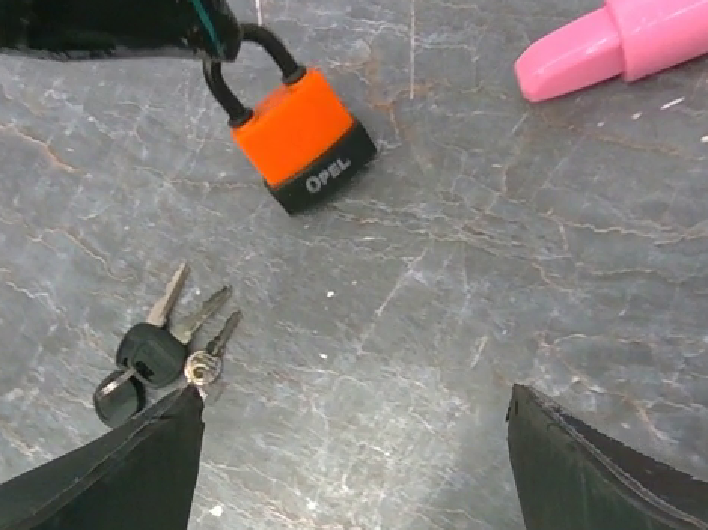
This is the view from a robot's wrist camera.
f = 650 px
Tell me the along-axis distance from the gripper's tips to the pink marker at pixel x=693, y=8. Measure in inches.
5.4 in.
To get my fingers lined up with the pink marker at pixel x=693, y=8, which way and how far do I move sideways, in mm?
113 mm to the right.
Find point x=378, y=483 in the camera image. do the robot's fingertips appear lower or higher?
Higher.
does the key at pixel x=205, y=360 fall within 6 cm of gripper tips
Nope.
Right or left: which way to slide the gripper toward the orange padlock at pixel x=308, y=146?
Left.
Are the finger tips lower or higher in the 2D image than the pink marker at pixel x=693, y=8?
Lower.
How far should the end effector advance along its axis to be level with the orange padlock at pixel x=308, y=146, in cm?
13.5 cm.
